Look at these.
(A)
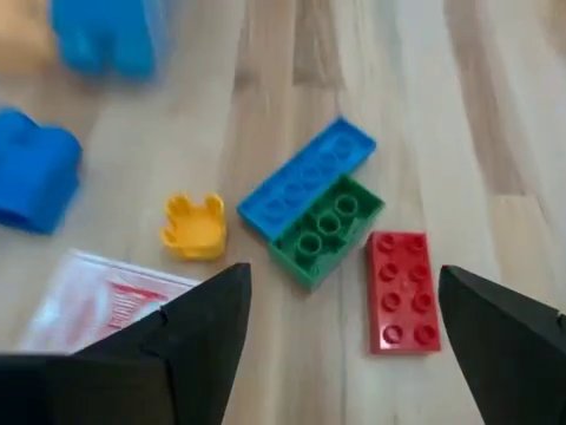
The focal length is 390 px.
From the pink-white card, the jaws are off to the right as seen in the photo.
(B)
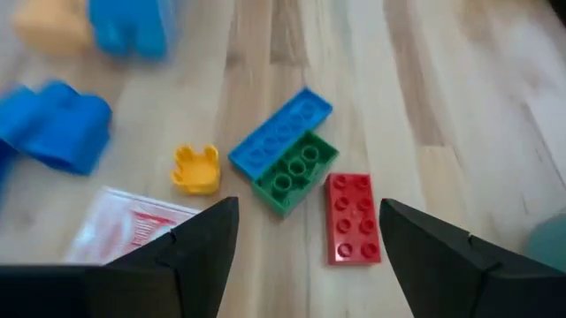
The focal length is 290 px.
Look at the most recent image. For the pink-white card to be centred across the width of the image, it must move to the right.
